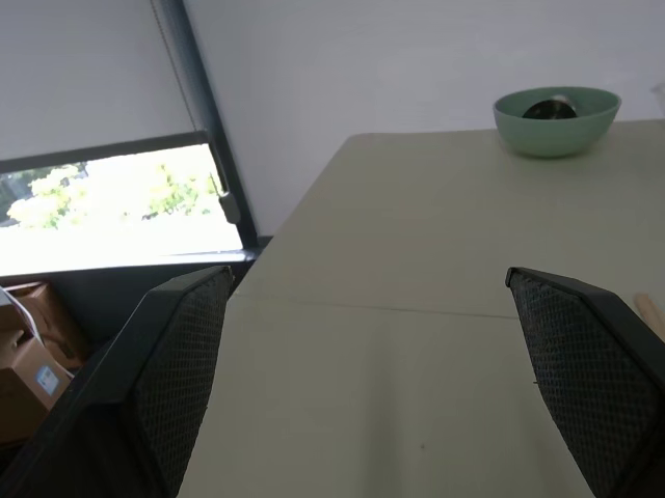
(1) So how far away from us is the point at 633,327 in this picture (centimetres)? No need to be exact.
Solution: 7 cm
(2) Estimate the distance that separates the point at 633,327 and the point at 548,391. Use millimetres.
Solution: 24 mm
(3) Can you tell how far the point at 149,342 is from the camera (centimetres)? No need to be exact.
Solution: 6 cm
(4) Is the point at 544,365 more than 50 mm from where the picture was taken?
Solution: yes
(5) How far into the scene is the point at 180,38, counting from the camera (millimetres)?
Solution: 939 mm
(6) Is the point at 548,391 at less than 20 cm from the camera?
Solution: yes
